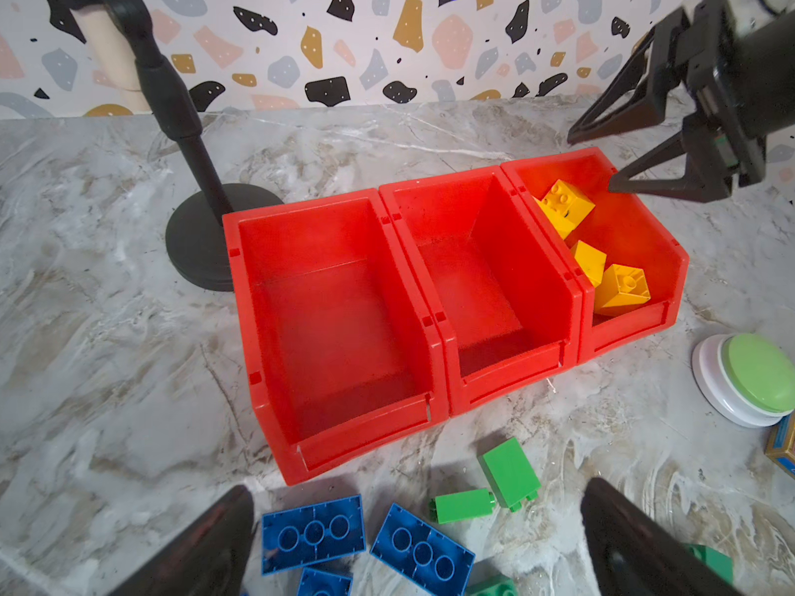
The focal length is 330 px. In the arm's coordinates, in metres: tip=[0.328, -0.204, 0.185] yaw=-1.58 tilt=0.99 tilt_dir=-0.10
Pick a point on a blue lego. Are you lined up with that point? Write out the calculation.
Blue lego: pixel (411, 547)
Going straight down, the gripper lands at: (379, 516)
Error right in the image: about 0.021 m
Error up in the image: about -0.018 m
Image right, in the arm's axes = (cos(yaw), sin(yaw)) = (cos(-1.58), sin(-1.58)) = (-0.009, -1.000)
Image up, in the arm's axes = (-sin(yaw), cos(yaw)) = (1.000, -0.009)
Move = error right * image right + error up * image up = 0.021 * (-0.009, -1.000) + (-0.018) * (1.000, -0.009) = (-0.018, -0.021) m
Goal = tip + move = (0.328, -0.204) + (-0.018, -0.021) = (0.310, -0.225) m
Length of the move = sqrt((-0.018)^2 + (-0.021)^2) = 0.028 m
Lined up (within 0.02 m)? 0.028 >= 0.02, so no
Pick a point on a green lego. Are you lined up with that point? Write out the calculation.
Green lego: pixel (507, 468)
Going straight down, the gripper lands at: (379, 516)
Error right in the image: about 0.096 m
Error up in the image: about 0.029 m
Image right, in the arm's axes = (cos(yaw), sin(yaw)) = (cos(-1.58), sin(-1.58)) = (-0.009, -1.000)
Image up, in the arm's axes = (-sin(yaw), cos(yaw)) = (1.000, -0.009)
Move = error right * image right + error up * image up = 0.096 * (-0.009, -1.000) + 0.029 * (1.000, -0.009) = (0.028, -0.096) m
Goal = tip + move = (0.328, -0.204) + (0.028, -0.096) = (0.356, -0.300) m
Length of the move = sqrt(0.028^2 + (-0.096)^2) = 0.100 m
Lined up (within 0.02 m)? 0.100 >= 0.02, so no
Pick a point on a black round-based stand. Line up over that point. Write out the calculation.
Black round-based stand: pixel (196, 243)
Going straight down, the gripper lands at: (379, 516)
Error right in the image: about -0.178 m
Error up in the image: about 0.203 m
Image right, in the arm's axes = (cos(yaw), sin(yaw)) = (cos(-1.58), sin(-1.58)) = (-0.009, -1.000)
Image up, in the arm's axes = (-sin(yaw), cos(yaw)) = (1.000, -0.009)
Move = error right * image right + error up * image up = -0.178 * (-0.009, -1.000) + 0.203 * (1.000, -0.009) = (0.205, 0.176) m
Goal = tip + move = (0.328, -0.204) + (0.205, 0.176) = (0.533, -0.028) m
Length of the move = sqrt(0.205^2 + 0.176^2) = 0.270 m
Already lined up (within 0.02 m)? 0.270 >= 0.02, so no
